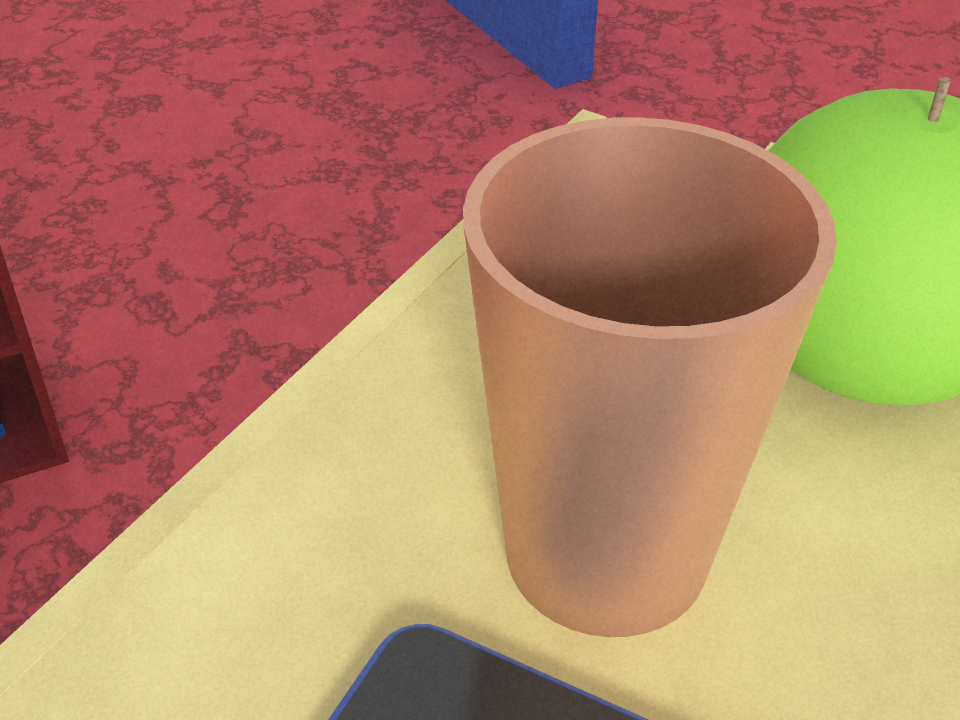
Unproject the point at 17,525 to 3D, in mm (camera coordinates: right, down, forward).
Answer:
(-641, 229, 1709)

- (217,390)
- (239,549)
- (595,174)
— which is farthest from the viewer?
(217,390)

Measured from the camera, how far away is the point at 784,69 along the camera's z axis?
8.694ft

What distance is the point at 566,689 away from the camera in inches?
9.67

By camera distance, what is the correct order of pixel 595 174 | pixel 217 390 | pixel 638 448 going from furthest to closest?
pixel 217 390
pixel 595 174
pixel 638 448

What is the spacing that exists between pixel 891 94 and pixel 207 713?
209 mm

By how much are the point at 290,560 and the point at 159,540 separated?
0.102 ft

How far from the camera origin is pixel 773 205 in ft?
0.76

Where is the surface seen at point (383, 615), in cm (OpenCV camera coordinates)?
(-2.1, 5.6, 26.8)

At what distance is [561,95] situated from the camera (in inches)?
100.94

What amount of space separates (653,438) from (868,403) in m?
0.13

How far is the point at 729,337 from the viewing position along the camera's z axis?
195mm

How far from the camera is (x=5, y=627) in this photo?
1.58 m

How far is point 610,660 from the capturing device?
0.854 ft

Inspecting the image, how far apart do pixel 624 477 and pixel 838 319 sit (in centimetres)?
8.5

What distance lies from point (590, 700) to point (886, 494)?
3.85 inches

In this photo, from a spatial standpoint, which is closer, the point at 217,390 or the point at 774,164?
the point at 774,164

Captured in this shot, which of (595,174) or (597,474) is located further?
(595,174)

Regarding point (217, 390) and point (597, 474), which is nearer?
point (597, 474)

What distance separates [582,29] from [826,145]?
2324 millimetres

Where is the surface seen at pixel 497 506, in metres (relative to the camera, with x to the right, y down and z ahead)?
(0.004, 0.035, 0.291)

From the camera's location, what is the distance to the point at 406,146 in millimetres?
2418

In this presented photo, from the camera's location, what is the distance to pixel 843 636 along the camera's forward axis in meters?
0.27
